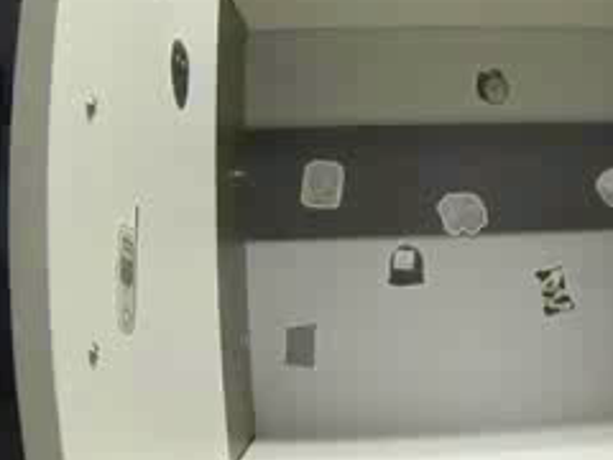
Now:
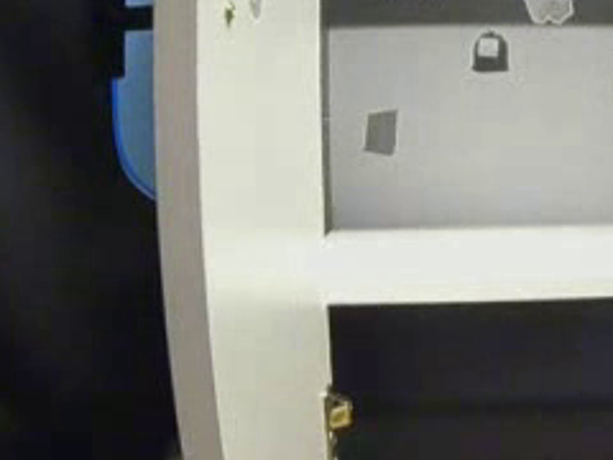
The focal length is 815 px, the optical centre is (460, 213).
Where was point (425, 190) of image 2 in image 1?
[344, 401]
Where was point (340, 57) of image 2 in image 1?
[257, 270]
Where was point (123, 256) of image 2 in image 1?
hidden
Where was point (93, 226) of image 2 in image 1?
hidden
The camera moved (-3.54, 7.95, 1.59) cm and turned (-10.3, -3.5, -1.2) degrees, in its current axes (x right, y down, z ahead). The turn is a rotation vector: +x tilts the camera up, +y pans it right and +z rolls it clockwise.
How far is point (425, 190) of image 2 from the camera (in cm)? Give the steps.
Match in image 1: (344, 401)
Lens distortion: too large to triangulate
Estimated depth ≈ 77.5 cm
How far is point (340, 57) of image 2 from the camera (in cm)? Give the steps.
Match in image 1: (257, 270)
Lens distortion: too large to triangulate
Estimated depth ≈ 75.3 cm
